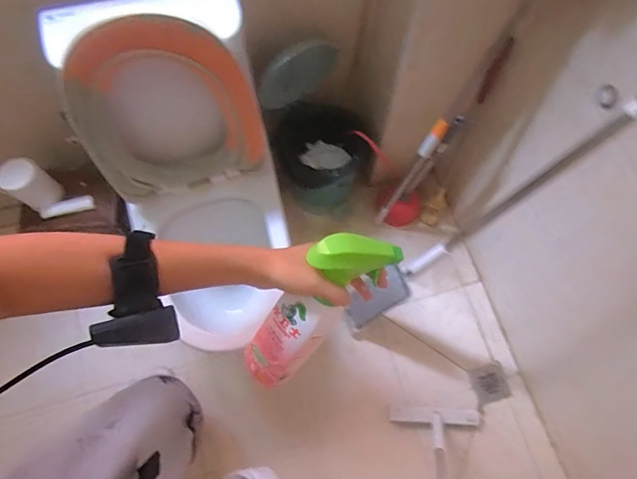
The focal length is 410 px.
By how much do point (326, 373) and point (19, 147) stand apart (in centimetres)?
112.5

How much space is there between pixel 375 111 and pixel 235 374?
92.8 centimetres

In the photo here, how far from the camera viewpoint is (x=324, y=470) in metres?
1.153

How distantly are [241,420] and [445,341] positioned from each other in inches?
26.64

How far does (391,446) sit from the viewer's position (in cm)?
116.2

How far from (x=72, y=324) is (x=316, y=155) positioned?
89.1cm

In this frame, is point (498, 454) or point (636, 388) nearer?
point (636, 388)

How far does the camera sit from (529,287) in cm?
116.1

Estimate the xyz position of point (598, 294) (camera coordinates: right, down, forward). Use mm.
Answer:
(637, 125, 940)

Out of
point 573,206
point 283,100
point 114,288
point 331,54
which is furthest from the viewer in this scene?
point 283,100

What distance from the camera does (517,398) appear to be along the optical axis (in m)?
1.244

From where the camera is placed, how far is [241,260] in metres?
0.399

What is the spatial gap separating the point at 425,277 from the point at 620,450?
25.53 inches

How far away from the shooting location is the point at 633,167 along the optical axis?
0.769 metres

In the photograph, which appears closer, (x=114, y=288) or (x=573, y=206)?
(x=114, y=288)

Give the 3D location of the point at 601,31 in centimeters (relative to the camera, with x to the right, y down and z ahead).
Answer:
(47.7, -35.0, 69.5)

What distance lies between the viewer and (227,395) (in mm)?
1259

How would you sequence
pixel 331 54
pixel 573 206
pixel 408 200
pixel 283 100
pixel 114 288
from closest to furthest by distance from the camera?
pixel 114 288, pixel 573 206, pixel 331 54, pixel 283 100, pixel 408 200

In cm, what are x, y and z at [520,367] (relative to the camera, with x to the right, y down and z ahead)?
(61.6, 39.0, 126.0)

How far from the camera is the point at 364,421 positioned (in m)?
1.197

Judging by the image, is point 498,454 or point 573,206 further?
point 498,454

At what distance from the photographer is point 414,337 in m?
1.319

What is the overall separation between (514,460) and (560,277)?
0.562 meters
